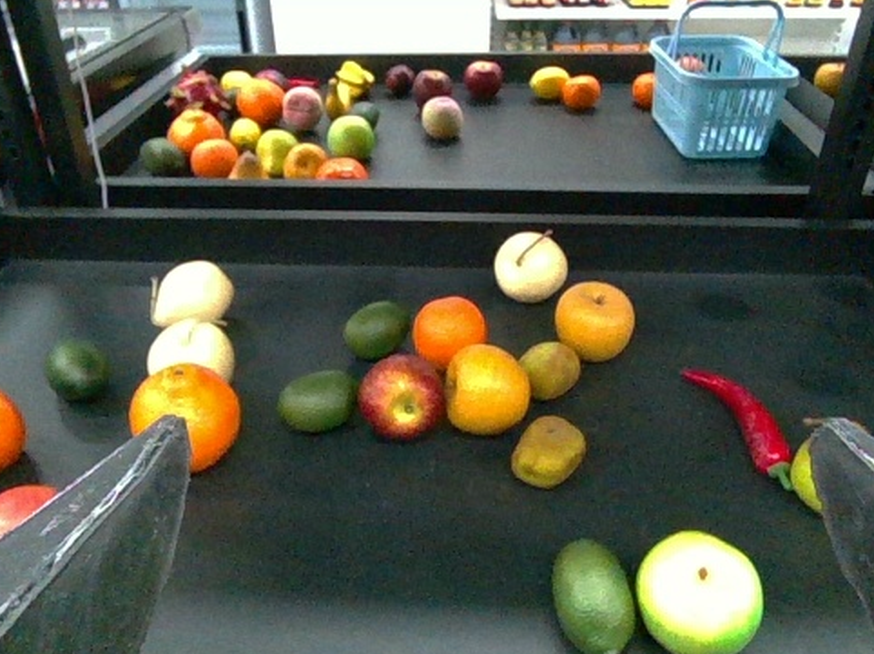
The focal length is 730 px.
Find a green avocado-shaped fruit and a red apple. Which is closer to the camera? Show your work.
Green avocado-shaped fruit: at (593, 596), depth ≈ 50.3 cm
Red apple: at (401, 395), depth ≈ 66.7 cm
Comparison: 50.3 < 66.7
Closer: green avocado-shaped fruit
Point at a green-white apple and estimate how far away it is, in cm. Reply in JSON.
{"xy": [702, 593], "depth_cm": 48.9}
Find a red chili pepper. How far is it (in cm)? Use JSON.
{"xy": [742, 415], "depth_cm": 70.5}
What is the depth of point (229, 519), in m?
0.62
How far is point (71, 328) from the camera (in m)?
0.86
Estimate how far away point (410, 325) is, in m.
0.86
